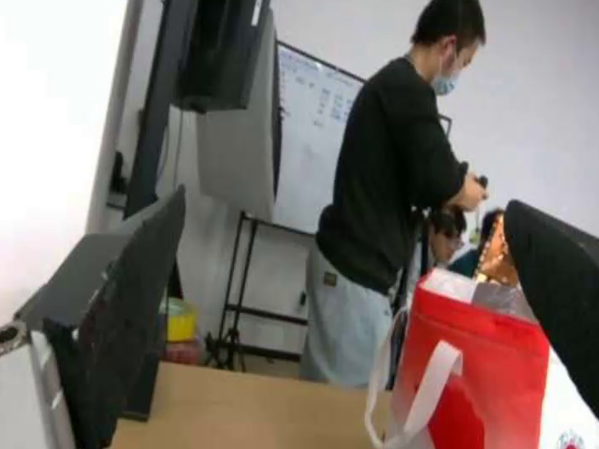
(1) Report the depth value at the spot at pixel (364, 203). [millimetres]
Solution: About 1409 millimetres from the camera.
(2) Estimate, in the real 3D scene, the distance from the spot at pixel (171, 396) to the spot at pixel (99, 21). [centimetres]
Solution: My estimate is 49.9 centimetres.
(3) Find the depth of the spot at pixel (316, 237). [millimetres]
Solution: About 1568 millimetres from the camera.
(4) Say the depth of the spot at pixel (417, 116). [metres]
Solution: Estimated at 1.316 metres.
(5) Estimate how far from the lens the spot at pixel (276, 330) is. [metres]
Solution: I'd estimate 3.284 metres.
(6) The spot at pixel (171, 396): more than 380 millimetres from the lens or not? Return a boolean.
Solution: True
